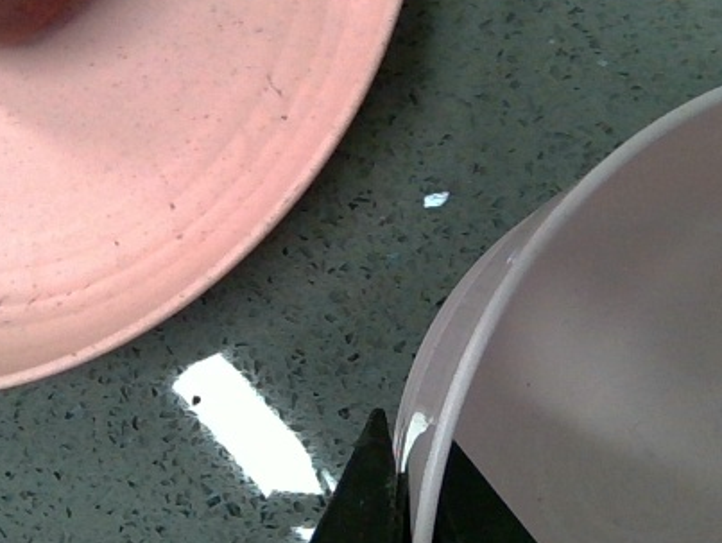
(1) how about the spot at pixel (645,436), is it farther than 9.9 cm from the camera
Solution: yes
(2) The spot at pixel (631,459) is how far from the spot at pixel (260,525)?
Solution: approx 9.0 cm
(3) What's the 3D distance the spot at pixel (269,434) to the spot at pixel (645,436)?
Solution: Around 8.9 cm, point to point.
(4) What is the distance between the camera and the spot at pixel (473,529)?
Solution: The camera is 7.6 cm from the spot at pixel (473,529).
